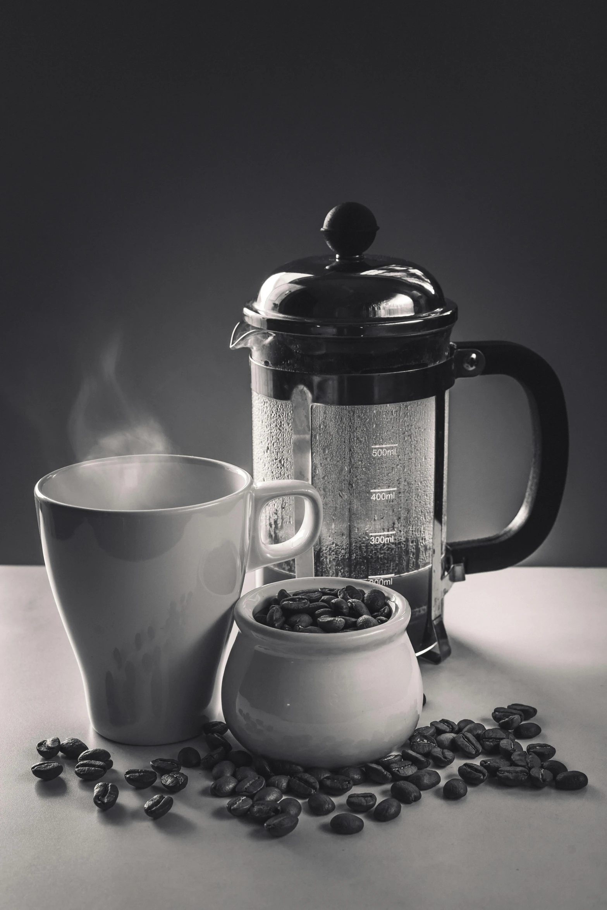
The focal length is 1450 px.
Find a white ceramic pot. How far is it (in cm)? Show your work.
Position in the image: (321, 685)
Edge pixels: (223, 678), (421, 692)
Span in pixels = sqrt((421 - 223)^2 + (692 - 678)^2) = 198 px
True span: about 7.5 cm
Depth = focal length * true span / span in pixels = 1450 * 7.5 / 198 = 54.9 cm
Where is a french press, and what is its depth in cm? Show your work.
Position in the image: (383, 420)
Edge pixels: (325, 220), (449, 653)
Span in pixels = sqrt((449 - 325)^2 + (653 - 220)^2) = 450 px
True span: about 19.3 cm
Depth = focal length * true span / span in pixels = 1450 * 19.3 / 450 = 62.2 cm
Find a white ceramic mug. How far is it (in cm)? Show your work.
Position in the image: (155, 578)
Edge pixels: (119, 742), (182, 458)
Span in pixels = sqrt((182 - 119)^2 + (742 - 458)^2) = 291 px
True span: about 11.3 cm
Depth = focal length * true span / span in pixels = 1450 * 11.3 / 291 = 56.3 cm
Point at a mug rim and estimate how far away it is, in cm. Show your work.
Position in the image: (145, 458)
Edge pixels: (34, 489), (252, 479)
Span in pixels = sqrt((252 - 34)^2 + (489 - 479)^2) = 218 px
True span: about 8.9 cm
Depth = focal length * true span / span in pixels = 1450 * 8.9 / 218 = 59.2 cm
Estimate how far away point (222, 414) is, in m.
0.782
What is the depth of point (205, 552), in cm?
55.4
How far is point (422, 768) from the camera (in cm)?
54.9
